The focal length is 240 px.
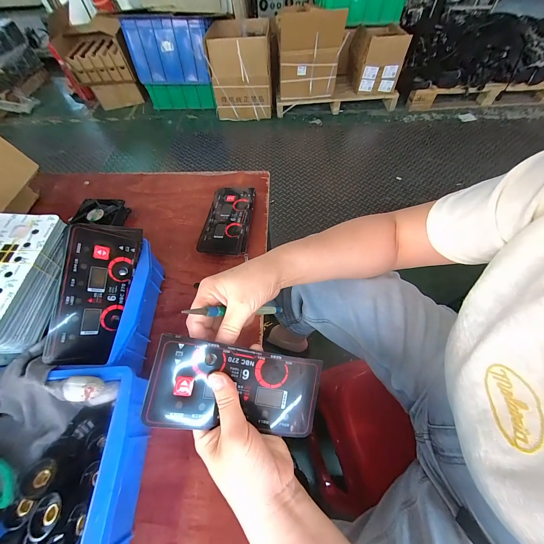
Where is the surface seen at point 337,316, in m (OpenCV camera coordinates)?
(0.107, 0.073, 0.398)

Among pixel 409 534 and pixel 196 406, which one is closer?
pixel 196 406

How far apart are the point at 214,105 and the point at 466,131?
6.312ft

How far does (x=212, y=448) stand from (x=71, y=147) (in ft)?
7.746

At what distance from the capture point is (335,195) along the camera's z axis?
1.462m

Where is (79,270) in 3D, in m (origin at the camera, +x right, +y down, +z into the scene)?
(-0.215, -0.002, 0.271)

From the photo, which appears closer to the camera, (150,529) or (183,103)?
(150,529)

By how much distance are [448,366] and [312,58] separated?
2.065 meters

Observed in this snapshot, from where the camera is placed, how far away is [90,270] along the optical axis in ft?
0.912

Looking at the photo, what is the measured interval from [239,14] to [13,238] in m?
2.531

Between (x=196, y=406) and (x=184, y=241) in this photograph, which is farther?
(x=184, y=241)

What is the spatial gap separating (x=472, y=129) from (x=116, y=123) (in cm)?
271.8

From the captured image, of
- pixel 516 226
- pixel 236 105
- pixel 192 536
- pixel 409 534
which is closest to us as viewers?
pixel 516 226

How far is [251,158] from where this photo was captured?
5.385 ft

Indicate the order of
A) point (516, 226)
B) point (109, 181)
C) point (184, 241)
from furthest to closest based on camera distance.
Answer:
point (109, 181) > point (184, 241) > point (516, 226)

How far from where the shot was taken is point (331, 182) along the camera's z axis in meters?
1.514

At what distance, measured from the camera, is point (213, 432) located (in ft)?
0.687

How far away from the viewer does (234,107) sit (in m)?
1.816

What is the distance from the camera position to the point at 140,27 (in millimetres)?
1552

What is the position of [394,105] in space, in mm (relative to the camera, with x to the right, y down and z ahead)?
(980, -1333, 1948)

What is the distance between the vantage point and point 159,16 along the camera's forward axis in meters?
1.472

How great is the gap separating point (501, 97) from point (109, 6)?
10.108 feet

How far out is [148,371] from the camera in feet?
1.029
